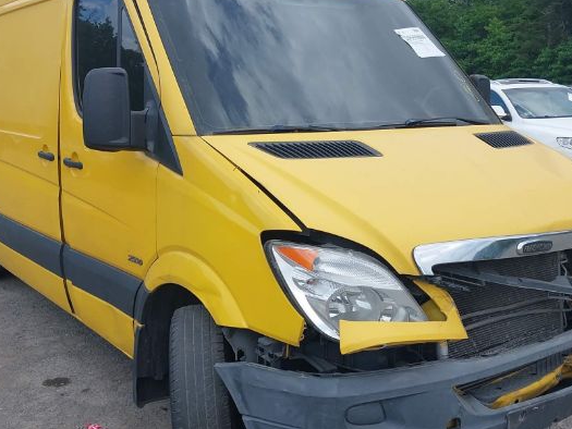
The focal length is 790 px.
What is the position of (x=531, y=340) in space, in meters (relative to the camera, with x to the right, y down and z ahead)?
(0.97, 0.50, 3.19)

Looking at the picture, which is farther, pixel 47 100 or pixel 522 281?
pixel 47 100

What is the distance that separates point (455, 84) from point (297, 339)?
215 centimetres

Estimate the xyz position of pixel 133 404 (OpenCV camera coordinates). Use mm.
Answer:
(-862, 1075, 4391)

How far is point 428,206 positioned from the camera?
3.05 m

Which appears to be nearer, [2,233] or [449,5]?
[2,233]

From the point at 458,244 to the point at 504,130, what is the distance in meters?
1.49

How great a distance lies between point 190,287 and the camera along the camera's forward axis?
3.25 m

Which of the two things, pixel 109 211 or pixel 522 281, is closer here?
pixel 522 281

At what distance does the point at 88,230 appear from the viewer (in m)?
4.20

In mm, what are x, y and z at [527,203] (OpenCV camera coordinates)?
(976, -46, 3257)

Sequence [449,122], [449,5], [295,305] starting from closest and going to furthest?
1. [295,305]
2. [449,122]
3. [449,5]

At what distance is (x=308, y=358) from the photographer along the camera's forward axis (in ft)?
9.41

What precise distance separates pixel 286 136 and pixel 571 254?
1315mm

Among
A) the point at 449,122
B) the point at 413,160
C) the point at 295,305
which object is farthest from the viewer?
the point at 449,122

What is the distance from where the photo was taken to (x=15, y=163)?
16.9 feet

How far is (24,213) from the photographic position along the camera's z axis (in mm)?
5119

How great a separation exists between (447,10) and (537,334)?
58.2 meters

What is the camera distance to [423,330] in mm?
2764

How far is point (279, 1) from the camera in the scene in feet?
13.1

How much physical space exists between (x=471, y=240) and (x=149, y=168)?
146 cm

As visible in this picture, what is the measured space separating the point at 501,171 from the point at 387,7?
1429 millimetres

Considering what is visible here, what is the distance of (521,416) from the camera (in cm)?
302
